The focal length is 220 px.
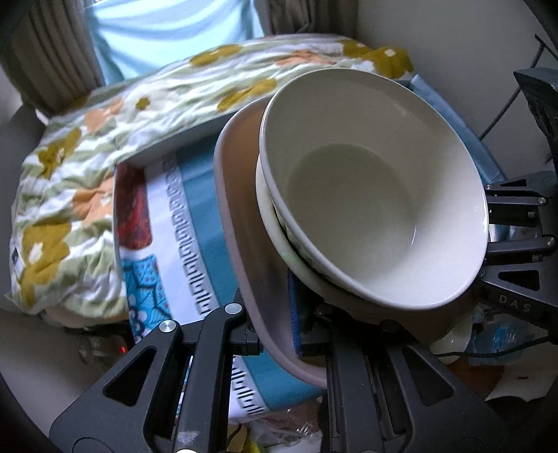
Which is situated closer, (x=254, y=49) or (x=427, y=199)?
(x=427, y=199)

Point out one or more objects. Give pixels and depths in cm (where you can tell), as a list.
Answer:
- brown-pink plate [237,223]
- floral quilt [104,139]: 60.7 cm

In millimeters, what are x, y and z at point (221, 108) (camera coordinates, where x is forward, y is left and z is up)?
(647, 194, 356)

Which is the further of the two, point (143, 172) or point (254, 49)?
point (254, 49)

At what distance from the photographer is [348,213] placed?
11.6cm

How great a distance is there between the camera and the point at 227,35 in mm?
1000

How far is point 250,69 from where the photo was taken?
0.752 metres

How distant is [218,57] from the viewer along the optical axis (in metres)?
0.776

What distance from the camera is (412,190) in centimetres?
11.9

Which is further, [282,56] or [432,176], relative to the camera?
[282,56]

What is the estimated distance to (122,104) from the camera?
655 mm

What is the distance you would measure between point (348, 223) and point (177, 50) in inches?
57.58

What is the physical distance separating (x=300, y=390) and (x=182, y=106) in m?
0.842

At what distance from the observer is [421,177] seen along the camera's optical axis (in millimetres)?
112

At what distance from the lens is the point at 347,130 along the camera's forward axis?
118 mm

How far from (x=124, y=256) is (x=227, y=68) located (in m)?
0.871

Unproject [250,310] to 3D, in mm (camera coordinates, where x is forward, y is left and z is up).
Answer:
(74, 11, -36)

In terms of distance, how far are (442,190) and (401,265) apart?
0.051 m
